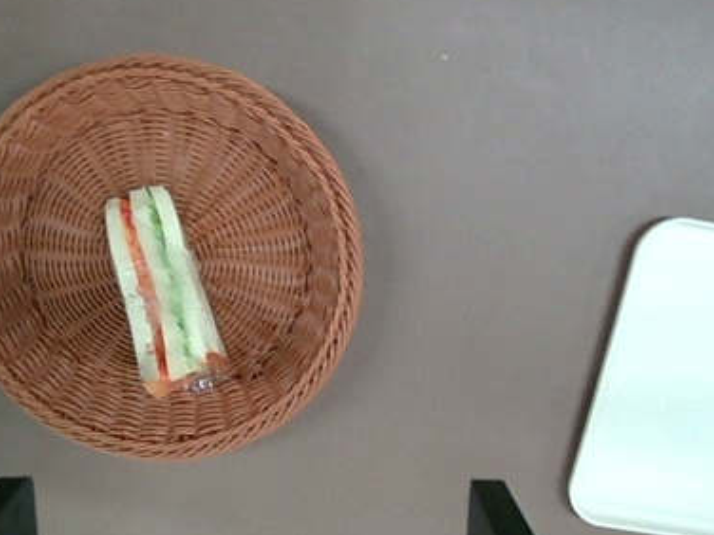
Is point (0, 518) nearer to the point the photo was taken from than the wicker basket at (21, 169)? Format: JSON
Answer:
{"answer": true}
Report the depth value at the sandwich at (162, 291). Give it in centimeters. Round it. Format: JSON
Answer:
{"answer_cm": 48}
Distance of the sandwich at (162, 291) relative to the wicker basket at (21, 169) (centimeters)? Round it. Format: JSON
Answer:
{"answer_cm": 15}
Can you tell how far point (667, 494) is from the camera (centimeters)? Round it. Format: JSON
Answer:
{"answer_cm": 64}
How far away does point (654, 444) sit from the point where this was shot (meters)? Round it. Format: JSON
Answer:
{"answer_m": 0.63}
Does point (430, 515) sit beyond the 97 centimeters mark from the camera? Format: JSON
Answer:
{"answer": false}
